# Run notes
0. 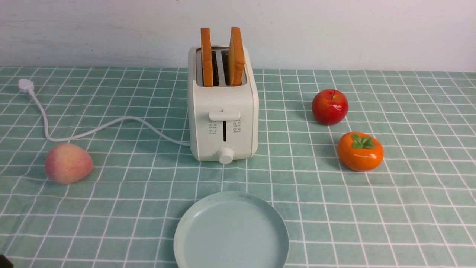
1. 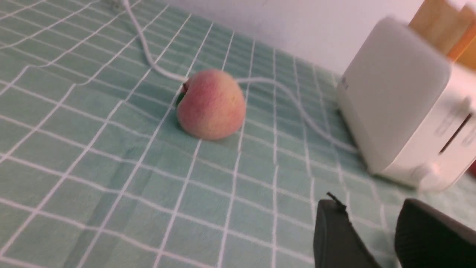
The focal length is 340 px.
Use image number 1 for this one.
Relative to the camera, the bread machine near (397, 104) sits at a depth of 42.9 centimetres.
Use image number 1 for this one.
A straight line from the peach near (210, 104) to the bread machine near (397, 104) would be 24.8 centimetres long.
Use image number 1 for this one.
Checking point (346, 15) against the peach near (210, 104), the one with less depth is the peach near (210, 104).
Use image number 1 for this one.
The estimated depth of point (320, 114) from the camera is 55.4 centimetres.
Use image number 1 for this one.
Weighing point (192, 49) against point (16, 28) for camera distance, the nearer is point (16, 28).
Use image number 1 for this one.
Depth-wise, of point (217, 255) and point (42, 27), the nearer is point (217, 255).
